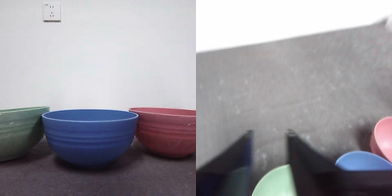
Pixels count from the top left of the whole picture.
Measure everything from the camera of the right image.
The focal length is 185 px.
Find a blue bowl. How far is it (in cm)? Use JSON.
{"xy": [364, 161], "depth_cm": 40.9}
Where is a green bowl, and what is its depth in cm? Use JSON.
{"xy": [275, 184], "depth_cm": 37.1}
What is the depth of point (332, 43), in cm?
84.1
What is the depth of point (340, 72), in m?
0.700
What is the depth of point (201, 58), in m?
0.731
